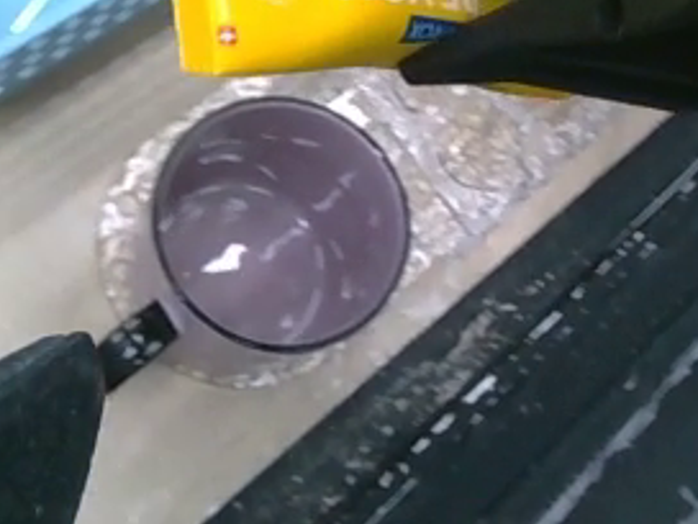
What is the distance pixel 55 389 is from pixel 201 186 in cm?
29.7

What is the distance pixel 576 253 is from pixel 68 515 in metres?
0.402

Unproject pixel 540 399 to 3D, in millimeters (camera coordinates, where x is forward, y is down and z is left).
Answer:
(493, 61, -86)

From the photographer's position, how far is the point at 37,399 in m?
0.133

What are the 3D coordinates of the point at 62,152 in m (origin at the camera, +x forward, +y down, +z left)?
(0.451, -0.044, 0.111)

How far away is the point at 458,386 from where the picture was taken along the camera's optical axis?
486mm

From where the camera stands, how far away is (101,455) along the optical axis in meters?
0.433

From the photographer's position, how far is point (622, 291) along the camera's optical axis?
1.705ft

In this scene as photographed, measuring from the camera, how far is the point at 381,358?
47.8 cm

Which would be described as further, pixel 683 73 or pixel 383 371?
pixel 383 371

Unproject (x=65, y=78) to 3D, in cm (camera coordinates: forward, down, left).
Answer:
(45.7, -7.4, 11.3)

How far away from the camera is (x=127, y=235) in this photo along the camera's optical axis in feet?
1.480

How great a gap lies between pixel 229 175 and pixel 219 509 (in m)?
0.128

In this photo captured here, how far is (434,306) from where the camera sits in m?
0.491

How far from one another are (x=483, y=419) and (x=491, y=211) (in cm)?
9.5

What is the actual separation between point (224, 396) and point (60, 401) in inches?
12.40

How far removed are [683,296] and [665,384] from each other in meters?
0.045

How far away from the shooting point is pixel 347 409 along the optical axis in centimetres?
46.8

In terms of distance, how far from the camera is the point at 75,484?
0.486 ft
